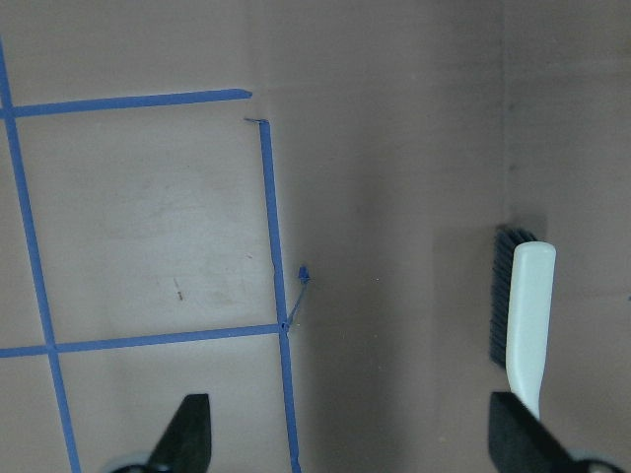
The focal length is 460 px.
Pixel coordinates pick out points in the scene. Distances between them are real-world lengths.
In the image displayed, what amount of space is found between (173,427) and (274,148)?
35.7 cm

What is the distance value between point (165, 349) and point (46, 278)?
0.455ft

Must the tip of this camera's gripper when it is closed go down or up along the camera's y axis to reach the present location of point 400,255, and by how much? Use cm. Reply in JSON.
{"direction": "up", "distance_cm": 4.0}

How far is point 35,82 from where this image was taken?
43.2 cm

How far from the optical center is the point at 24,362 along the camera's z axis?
1.565ft

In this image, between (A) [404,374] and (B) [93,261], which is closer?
(B) [93,261]

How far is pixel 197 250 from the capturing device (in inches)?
18.32

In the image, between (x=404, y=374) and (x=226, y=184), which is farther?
(x=404, y=374)

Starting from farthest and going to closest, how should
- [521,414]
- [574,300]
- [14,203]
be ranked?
[574,300] > [14,203] > [521,414]

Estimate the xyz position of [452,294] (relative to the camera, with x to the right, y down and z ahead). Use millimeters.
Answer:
(142, 59, 484)

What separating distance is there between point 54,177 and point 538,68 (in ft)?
1.598

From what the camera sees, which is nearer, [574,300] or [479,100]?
[479,100]

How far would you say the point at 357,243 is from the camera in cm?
47.1

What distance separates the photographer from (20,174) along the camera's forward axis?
0.445m

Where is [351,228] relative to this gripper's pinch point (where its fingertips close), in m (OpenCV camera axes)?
(0.022, -0.068, 0.307)

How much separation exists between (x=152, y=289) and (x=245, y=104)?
20.9cm

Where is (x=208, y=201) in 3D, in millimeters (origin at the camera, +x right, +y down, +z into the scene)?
(-110, -37, 457)

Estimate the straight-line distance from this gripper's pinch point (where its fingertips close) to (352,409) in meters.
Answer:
0.366

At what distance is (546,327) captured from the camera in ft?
1.438

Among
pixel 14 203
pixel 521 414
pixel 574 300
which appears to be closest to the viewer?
pixel 521 414

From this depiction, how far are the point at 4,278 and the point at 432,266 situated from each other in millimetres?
438

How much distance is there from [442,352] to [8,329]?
0.456 meters

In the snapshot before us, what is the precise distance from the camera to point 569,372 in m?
0.505

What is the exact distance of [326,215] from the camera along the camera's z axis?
18.29 inches

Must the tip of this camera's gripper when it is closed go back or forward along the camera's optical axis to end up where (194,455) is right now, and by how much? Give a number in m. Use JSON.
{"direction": "back", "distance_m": 0.033}

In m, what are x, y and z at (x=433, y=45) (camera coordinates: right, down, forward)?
(0.111, -0.186, 0.441)

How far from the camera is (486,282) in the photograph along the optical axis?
48.4 centimetres
